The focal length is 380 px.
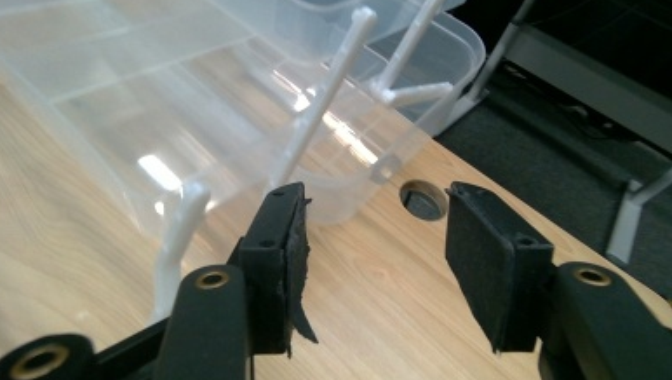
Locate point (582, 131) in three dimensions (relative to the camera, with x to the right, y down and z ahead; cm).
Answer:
(112.1, -26.6, 168.0)

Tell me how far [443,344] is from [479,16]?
1838mm

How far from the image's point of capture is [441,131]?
1.480 metres

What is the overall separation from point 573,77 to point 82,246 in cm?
156.3

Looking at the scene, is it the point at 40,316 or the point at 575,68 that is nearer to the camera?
the point at 40,316

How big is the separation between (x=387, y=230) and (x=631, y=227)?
140.5cm

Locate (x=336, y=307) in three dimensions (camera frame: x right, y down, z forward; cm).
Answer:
(0.1, 8.6, 27.9)

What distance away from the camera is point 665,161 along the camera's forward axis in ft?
5.423

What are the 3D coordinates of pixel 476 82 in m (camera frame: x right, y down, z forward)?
(0.593, -0.453, 1.576)

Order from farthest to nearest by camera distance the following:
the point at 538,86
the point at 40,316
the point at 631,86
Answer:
the point at 538,86
the point at 631,86
the point at 40,316

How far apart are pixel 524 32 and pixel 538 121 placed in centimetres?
45.7

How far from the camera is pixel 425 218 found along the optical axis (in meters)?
0.354

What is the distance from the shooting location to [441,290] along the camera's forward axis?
30.6 cm

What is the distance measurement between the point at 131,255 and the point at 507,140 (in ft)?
5.052

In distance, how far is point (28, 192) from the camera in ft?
0.939

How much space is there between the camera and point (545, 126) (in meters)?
1.650

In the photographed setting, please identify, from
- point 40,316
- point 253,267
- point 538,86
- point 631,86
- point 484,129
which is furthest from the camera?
point 538,86

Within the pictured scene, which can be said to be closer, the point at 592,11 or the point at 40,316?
the point at 40,316

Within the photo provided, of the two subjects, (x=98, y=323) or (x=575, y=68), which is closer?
(x=98, y=323)

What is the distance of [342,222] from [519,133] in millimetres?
1494

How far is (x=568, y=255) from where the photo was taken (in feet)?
1.170

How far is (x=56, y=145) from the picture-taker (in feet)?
1.039

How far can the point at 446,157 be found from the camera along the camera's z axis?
410 mm
